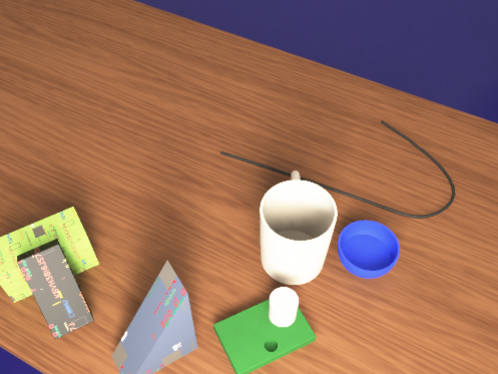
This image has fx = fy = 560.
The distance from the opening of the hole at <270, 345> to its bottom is 0.3 in.
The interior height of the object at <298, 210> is 3.9 in.
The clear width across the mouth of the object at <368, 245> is 2.8 in.
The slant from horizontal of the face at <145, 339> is 57 degrees.
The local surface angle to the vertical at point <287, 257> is 2 degrees.
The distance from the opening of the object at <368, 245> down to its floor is 0.9 in.
